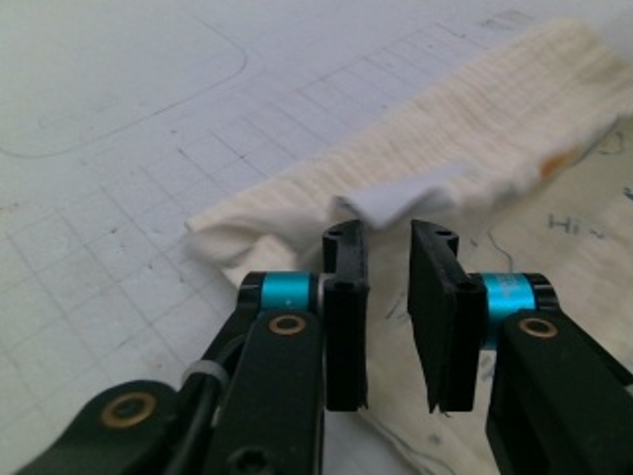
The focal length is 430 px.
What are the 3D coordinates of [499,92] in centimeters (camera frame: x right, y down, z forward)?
(10.8, -8.6, 24.6)

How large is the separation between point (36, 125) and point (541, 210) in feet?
0.823

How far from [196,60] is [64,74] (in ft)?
0.236

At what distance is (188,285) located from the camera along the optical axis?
0.551 feet

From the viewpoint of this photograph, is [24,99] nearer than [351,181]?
No

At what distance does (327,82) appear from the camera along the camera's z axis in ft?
0.843

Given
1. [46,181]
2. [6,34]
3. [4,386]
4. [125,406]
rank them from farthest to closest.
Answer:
[6,34] → [46,181] → [4,386] → [125,406]

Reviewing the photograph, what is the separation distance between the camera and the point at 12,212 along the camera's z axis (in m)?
0.186

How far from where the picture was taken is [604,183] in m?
0.216

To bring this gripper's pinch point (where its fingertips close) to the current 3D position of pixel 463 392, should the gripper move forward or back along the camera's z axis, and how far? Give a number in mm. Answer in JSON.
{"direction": "back", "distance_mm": 35}

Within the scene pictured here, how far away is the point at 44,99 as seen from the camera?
0.764 feet

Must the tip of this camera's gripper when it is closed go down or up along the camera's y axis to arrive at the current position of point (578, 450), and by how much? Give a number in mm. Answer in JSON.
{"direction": "down", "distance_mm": 16}

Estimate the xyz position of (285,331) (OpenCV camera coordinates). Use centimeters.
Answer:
(-0.5, 1.5, 6.8)

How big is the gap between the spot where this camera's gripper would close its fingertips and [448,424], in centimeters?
6.7

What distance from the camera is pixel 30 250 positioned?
175 mm

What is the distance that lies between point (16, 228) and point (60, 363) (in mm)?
67

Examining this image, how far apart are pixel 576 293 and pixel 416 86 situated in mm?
153

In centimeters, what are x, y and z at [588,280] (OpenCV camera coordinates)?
(11.8, 1.8, 17.7)

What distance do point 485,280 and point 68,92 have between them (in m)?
0.244

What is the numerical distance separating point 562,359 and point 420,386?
0.307ft

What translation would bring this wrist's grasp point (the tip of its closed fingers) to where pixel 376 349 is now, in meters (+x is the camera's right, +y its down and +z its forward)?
(0.005, 0.032, 0.040)

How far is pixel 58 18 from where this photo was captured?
0.930 feet

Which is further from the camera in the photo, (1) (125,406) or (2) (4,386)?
(2) (4,386)

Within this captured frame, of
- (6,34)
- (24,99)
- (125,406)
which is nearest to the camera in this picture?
(125,406)

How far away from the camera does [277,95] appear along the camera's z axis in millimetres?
246

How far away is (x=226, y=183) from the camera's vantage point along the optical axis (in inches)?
7.96
